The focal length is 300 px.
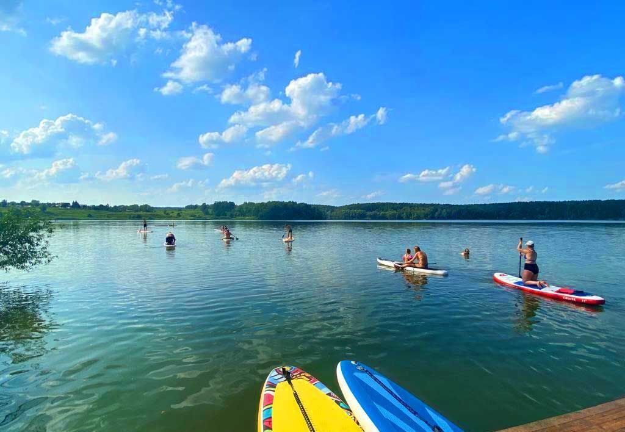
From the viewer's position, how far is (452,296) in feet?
59.8

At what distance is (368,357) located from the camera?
10.2 m

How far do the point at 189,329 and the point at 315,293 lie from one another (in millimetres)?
8008

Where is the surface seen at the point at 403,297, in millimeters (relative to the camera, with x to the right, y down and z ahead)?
(5434, 4852, 18047)

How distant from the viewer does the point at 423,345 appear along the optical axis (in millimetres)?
11305

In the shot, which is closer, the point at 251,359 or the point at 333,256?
the point at 251,359

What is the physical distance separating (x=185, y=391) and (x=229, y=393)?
48.8 inches

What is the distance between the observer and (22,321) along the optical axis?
13734 millimetres

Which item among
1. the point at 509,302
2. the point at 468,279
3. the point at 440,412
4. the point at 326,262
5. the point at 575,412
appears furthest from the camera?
the point at 326,262

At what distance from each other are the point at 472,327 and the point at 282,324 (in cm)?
828

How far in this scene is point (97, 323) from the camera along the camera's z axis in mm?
13516

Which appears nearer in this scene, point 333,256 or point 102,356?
point 102,356

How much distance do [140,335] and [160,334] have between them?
765mm

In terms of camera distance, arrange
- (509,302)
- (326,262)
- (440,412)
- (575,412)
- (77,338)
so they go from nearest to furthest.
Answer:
(575,412) → (440,412) → (77,338) → (509,302) → (326,262)

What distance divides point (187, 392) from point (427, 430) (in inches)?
242

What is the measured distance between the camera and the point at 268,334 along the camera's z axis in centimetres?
1216

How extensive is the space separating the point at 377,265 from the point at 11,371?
25.3m

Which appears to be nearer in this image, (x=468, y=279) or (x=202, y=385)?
(x=202, y=385)

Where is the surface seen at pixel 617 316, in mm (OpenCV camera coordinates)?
(14726, 4840, 14609)

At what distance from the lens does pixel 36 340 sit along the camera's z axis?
11688 mm

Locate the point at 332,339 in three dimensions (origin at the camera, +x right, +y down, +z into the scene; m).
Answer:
(0.78, 4.74, 11.63)

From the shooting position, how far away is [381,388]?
7.20 meters

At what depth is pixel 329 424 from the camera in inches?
246
